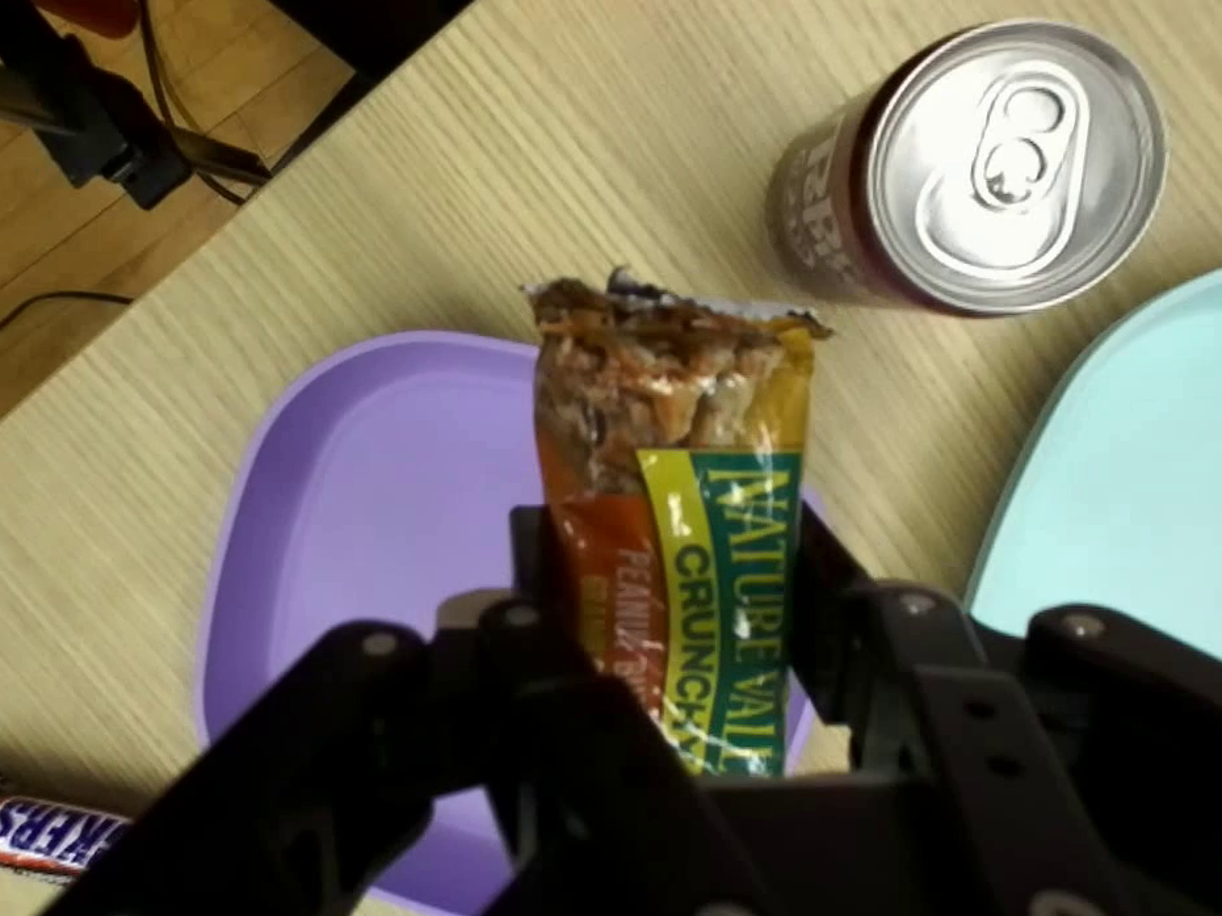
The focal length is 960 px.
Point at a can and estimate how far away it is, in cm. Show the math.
Location: (966, 192)
Edges: (894, 73), (1055, 303)
Size in pixels = √((1055 - 894)² + (303 - 73)²) = 281 px
Physical size ≈ 5.4 cm
Distance from the camera = focal length × physical size / size in pixels = 960 × 5.4 / 281 = 18.4 cm
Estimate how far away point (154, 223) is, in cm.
105.3
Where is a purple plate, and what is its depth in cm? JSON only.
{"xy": [389, 470], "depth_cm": 31.0}
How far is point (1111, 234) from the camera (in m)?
0.18
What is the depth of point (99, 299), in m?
1.08
